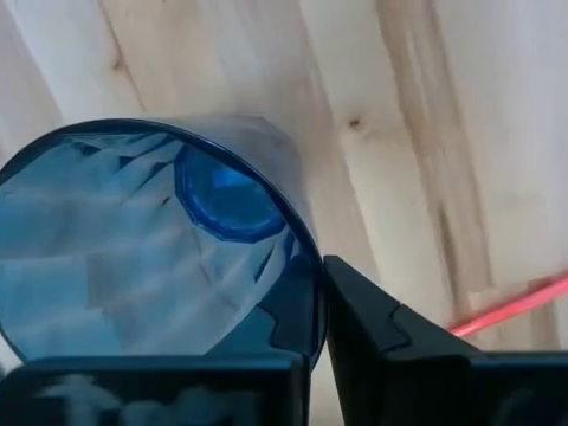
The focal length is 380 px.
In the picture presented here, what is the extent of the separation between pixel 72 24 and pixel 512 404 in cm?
22.3

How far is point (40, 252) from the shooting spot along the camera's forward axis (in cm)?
11.7

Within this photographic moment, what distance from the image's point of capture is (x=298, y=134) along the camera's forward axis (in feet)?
0.626

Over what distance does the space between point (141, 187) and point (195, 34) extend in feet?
0.262

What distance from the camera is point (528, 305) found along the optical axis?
0.207 meters

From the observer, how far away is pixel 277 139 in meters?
0.189

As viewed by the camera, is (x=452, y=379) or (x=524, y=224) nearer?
(x=452, y=379)

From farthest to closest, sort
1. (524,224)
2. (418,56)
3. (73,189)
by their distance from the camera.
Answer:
(524,224) > (418,56) > (73,189)

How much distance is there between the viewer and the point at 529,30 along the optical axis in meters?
0.162

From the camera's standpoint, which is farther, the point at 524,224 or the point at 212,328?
the point at 524,224

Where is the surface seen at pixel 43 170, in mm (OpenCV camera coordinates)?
(-68, -12, 109)

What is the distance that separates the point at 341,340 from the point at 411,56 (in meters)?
0.139

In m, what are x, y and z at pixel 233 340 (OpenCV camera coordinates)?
(-0.008, 0.020, 0.062)

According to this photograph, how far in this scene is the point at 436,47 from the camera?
0.169 m

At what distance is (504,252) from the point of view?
19.9 cm

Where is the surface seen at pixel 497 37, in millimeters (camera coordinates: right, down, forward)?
(93, -77, 164)

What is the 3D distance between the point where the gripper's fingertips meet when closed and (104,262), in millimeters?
81

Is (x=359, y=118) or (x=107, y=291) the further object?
(x=359, y=118)

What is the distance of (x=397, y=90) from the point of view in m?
0.178

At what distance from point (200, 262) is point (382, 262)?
0.326 ft

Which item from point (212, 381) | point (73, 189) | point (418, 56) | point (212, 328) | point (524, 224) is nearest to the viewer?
point (212, 381)

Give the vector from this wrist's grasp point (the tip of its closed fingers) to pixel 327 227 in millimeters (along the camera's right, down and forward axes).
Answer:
(11, -10, 97)

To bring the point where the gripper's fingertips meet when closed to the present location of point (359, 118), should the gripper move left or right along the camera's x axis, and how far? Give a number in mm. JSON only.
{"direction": "right", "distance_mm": 24}

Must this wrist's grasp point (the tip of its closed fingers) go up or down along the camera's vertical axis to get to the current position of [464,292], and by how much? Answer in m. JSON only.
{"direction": "down", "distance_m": 0.026}

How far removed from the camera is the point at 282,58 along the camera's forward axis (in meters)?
0.179

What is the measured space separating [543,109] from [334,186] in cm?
10.2

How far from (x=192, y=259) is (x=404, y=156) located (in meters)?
0.112
